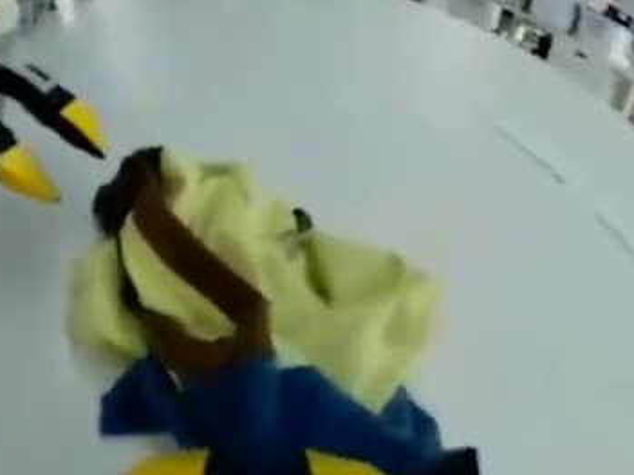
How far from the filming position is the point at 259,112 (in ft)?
1.265

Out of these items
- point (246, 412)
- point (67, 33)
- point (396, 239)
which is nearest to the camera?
point (246, 412)

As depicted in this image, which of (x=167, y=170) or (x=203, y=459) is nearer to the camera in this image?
(x=203, y=459)

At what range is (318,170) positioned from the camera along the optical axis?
1.052ft

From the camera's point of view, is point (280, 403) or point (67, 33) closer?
point (280, 403)

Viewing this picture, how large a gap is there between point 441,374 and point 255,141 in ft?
0.834

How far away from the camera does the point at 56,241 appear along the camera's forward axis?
239 mm

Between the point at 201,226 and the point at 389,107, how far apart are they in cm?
31.6

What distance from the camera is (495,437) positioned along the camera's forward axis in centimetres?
17.8

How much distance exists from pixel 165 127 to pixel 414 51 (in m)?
0.487

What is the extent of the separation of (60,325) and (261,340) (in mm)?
153

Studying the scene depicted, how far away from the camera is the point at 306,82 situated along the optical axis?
457 mm

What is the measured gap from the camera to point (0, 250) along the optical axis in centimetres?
22.6

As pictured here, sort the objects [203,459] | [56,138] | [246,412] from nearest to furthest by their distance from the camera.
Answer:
[203,459] → [246,412] → [56,138]

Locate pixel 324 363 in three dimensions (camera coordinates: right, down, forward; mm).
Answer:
(4, 58, 169)

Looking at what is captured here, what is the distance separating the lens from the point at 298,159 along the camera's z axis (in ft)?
1.079

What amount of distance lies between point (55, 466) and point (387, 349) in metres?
0.184

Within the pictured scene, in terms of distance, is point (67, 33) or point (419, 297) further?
point (67, 33)

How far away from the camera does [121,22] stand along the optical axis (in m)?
0.720

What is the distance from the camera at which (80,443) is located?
14.6cm

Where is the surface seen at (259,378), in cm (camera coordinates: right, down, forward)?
(-1.9, 4.8, 12.2)

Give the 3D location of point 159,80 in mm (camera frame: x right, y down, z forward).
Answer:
(-199, -215, 444)

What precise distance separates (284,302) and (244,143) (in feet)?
0.645
